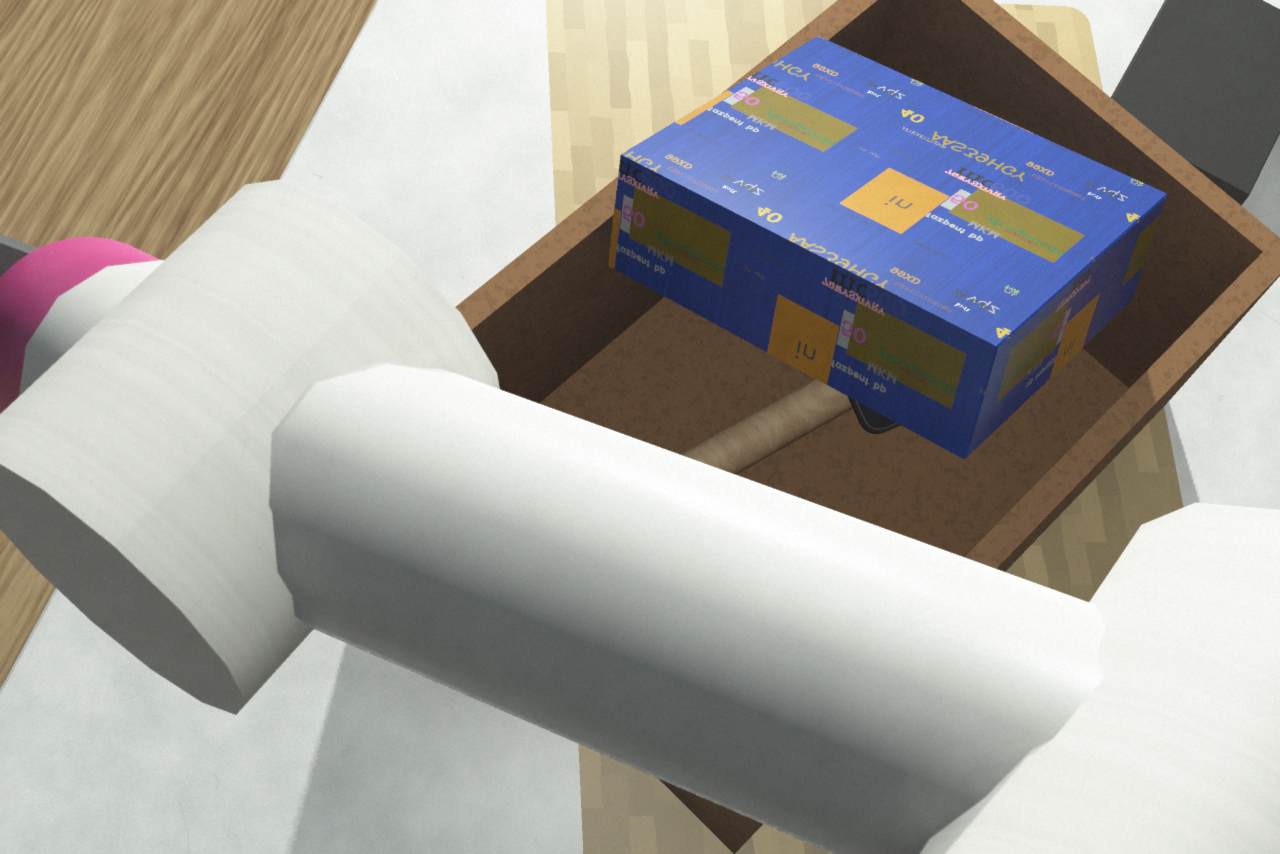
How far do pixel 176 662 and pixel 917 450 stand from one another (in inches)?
25.81

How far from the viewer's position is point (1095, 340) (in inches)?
42.96

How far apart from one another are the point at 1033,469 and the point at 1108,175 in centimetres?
22.7

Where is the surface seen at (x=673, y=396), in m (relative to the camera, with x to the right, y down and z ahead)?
(0.019, -0.017, 1.055)

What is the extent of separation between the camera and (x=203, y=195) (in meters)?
2.030

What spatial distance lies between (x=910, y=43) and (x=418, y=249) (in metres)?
0.300

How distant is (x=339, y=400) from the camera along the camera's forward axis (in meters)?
0.436

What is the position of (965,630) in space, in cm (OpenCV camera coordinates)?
(6.6, 4.1, 38.1)

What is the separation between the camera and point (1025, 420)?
3.539ft

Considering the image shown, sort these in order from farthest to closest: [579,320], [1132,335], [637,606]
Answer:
[1132,335], [579,320], [637,606]

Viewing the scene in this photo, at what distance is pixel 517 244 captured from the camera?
108.7 cm

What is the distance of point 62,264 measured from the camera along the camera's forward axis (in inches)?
21.13

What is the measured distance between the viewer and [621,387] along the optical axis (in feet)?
3.453

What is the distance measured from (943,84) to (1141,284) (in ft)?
0.508

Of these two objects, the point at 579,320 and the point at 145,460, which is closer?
the point at 145,460

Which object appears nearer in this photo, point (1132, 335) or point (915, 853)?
point (915, 853)

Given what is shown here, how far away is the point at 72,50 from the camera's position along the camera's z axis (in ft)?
6.844
